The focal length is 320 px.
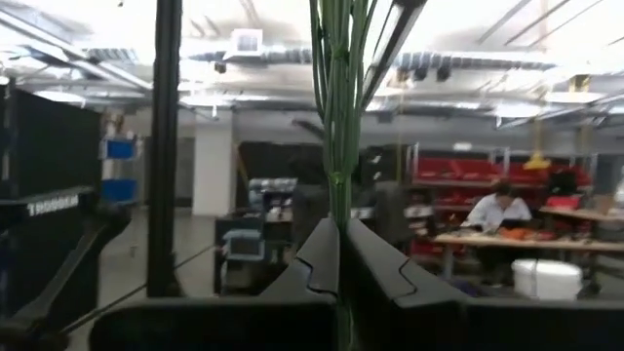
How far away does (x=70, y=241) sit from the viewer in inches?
94.70

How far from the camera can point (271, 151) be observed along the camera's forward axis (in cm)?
477.9

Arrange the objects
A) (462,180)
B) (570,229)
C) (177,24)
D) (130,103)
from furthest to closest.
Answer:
(130,103)
(462,180)
(570,229)
(177,24)

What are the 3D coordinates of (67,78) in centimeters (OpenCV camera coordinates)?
(-337.0, -135.0, 426.7)

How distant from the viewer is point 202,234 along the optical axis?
500.4 centimetres

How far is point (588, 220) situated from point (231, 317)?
4.490 meters

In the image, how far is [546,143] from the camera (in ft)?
14.567

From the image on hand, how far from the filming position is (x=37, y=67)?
4.212 m

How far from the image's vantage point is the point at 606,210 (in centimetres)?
316.6

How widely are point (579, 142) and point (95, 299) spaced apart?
6.078m

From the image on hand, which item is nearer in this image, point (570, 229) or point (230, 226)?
point (230, 226)

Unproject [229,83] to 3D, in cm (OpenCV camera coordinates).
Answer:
(-131.2, -145.9, 489.3)

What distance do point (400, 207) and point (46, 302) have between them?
2.236ft

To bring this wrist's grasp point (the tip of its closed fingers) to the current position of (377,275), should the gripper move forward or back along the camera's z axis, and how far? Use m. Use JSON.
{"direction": "back", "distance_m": 0.041}

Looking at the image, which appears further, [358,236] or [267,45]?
[267,45]

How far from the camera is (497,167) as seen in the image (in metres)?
4.110

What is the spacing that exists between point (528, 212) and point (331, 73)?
12.833ft

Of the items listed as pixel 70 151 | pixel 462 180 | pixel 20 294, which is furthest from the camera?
pixel 462 180

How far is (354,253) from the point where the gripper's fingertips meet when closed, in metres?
0.025

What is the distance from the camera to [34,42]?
368.9cm

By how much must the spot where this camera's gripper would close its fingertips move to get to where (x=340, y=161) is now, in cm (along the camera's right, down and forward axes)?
(-0.1, -2.4, -0.1)

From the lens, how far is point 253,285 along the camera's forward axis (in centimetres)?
277.3

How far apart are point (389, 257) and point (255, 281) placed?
9.544 ft

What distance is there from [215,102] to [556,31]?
15.290 feet

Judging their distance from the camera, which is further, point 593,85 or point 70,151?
point 593,85

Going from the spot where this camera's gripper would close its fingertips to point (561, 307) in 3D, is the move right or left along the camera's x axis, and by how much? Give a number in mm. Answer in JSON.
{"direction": "right", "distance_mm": 17}

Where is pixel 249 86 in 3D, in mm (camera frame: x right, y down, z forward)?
(-1008, -1413, 4896)
